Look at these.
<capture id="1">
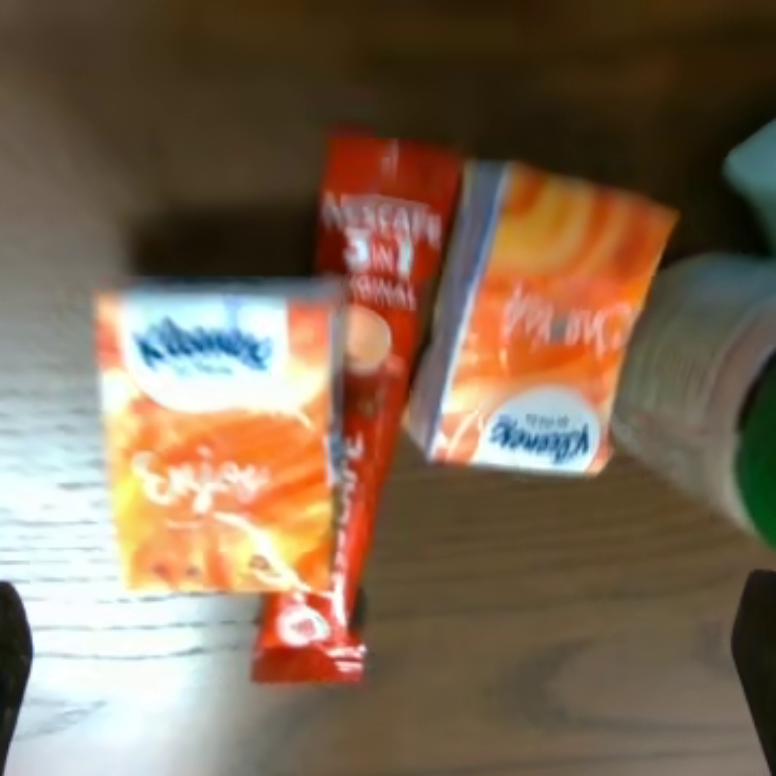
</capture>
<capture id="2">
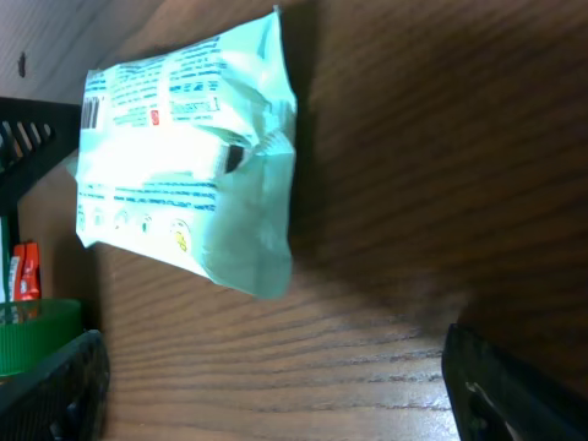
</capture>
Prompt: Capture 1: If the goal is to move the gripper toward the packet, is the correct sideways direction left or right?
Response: right

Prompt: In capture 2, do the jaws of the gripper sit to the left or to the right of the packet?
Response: right

